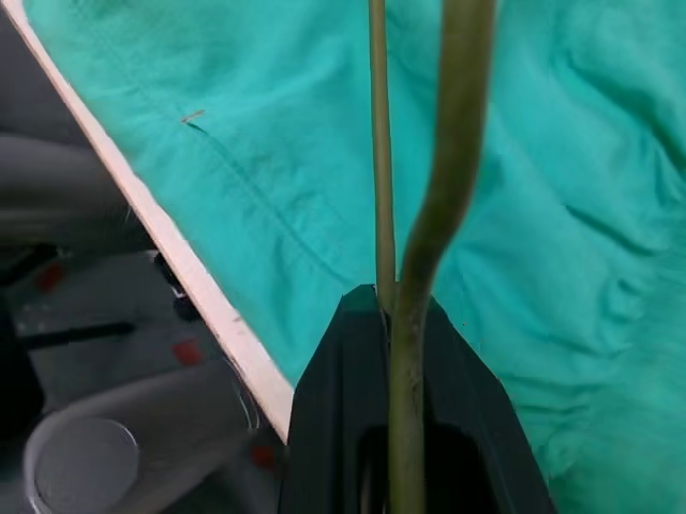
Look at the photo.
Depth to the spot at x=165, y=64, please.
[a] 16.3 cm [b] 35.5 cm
a
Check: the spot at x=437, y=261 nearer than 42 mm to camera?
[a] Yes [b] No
b
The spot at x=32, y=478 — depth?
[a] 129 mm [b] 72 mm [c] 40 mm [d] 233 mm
d
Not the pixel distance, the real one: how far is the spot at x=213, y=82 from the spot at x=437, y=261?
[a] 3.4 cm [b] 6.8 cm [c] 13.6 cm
c
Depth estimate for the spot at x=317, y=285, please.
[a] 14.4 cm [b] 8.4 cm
a
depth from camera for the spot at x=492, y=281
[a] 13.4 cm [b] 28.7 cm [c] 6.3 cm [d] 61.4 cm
a
